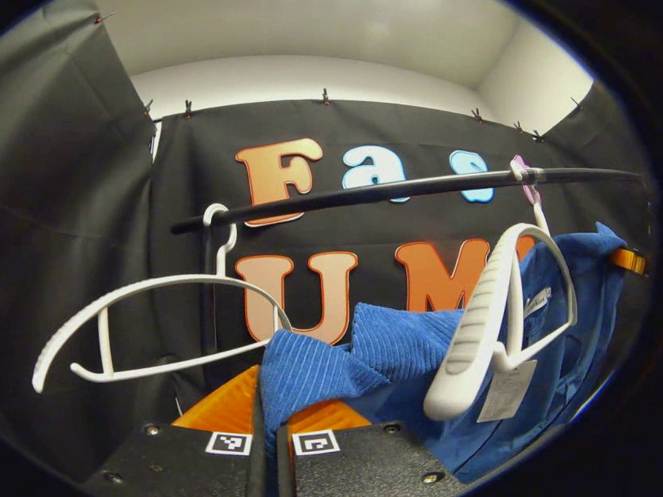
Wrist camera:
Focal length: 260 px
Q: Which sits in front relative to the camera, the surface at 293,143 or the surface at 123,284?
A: the surface at 123,284
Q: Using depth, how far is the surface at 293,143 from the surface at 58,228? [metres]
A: approx. 0.698 m
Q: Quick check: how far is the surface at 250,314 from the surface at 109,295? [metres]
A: approx. 0.540 m
